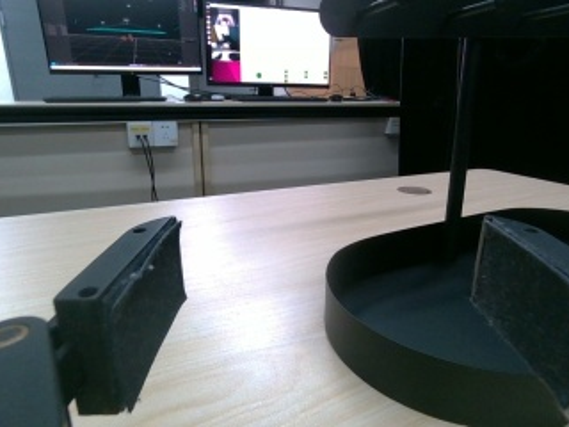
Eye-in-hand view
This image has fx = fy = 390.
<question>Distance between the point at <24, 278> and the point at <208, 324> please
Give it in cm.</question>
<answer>16.5 cm</answer>
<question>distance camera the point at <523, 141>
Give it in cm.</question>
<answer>108.3 cm</answer>
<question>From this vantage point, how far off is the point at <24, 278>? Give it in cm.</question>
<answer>29.7 cm</answer>
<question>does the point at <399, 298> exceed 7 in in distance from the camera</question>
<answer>yes</answer>
